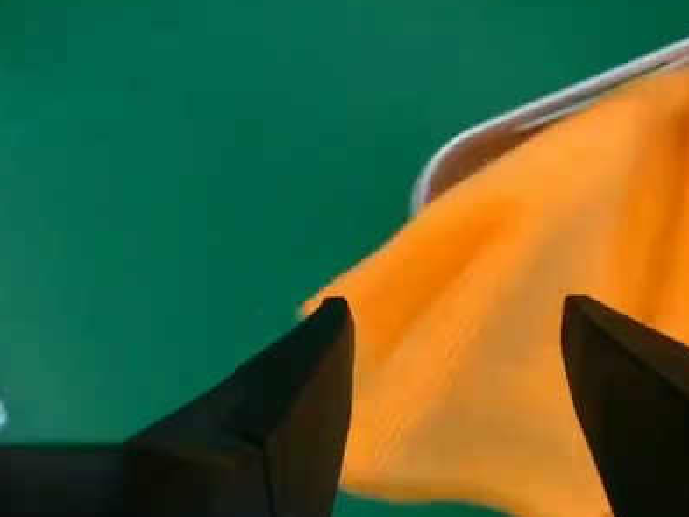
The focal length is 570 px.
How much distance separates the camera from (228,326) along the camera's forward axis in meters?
0.269

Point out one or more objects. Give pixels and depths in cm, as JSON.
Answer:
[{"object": "cloth", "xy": [614, 256], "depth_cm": 16.5}]

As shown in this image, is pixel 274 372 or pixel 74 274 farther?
pixel 74 274

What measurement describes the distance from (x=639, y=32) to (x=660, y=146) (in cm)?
9.1

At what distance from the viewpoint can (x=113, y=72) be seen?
26.3cm

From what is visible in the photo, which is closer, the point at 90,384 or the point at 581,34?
the point at 581,34

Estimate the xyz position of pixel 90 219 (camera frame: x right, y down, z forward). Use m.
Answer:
(-0.115, -0.018, 0.273)

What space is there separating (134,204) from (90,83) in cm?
5.7

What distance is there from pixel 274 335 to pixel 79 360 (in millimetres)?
94

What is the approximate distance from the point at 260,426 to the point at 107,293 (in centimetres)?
23.3

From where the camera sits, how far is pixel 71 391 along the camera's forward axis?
0.284 m

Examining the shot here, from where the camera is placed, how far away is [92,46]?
0.863 feet

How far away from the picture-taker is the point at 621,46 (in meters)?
0.226

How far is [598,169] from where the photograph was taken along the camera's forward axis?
0.157 meters

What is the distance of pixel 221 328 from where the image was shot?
0.883 feet

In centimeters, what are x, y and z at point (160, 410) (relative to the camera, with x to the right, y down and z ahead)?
(-8.5, 7.1, 27.9)

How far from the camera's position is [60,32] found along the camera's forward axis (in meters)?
0.264

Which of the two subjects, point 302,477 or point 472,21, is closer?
point 302,477
